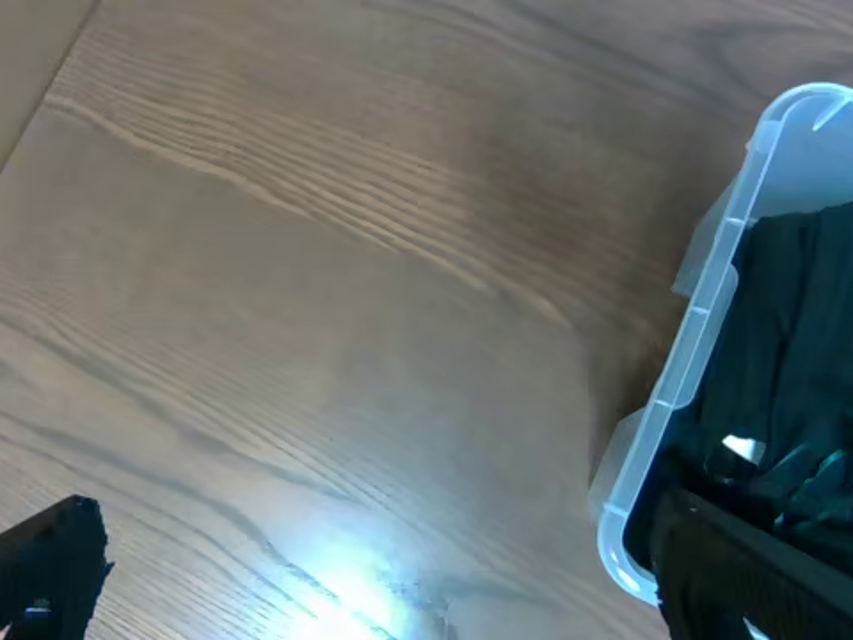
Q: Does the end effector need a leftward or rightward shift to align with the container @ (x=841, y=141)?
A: I'm going with right.
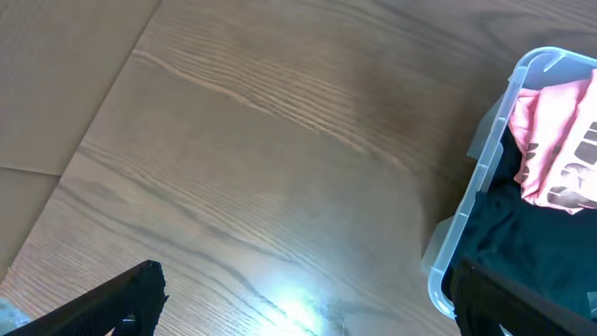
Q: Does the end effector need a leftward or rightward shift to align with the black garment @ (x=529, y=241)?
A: I'm going with right.
